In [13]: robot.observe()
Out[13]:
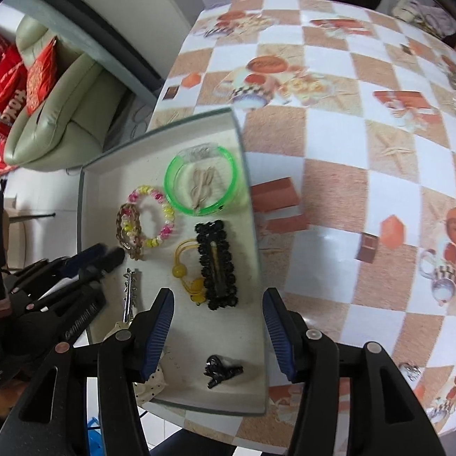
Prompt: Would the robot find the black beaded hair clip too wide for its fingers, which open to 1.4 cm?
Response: yep

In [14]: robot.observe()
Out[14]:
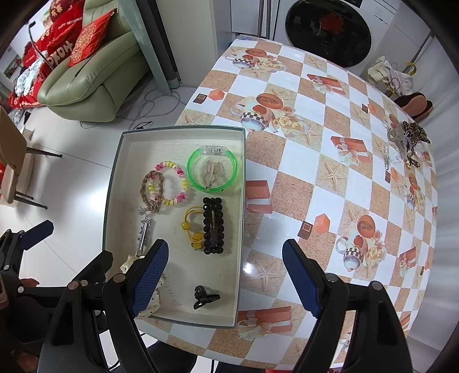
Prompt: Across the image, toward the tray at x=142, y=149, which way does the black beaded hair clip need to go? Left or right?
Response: left

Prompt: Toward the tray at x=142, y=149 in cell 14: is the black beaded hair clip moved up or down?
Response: up

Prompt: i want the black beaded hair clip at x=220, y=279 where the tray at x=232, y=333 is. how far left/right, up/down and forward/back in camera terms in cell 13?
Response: right 1.2 cm / down 5.6 cm / forward 0.6 cm

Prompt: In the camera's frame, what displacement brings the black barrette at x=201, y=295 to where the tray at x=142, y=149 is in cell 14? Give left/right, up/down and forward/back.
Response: left 11.6 cm / up 22.8 cm / forward 6.6 cm

